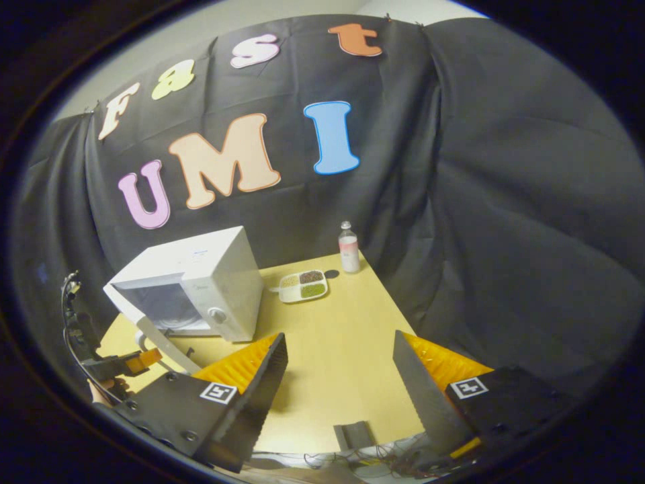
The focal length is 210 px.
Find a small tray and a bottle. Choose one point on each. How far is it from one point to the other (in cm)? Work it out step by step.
Small tray: pixel (296, 291), depth ≈ 64.6 cm
Bottle: pixel (350, 256), depth ≈ 68.2 cm
Gap across the image ≈ 20.8 cm
Depth gap = 68.2 - 64.6 = 3.6 cm
Total distance = √(gap across the image² + depth gap²) = √(20.8² + 3.6²) = 21.1 cm
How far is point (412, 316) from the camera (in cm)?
102.0
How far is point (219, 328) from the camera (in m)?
0.417
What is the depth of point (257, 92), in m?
0.487
